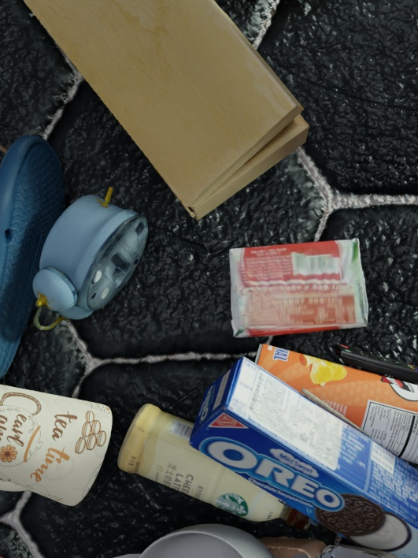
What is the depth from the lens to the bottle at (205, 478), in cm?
58.8
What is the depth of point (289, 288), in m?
0.600
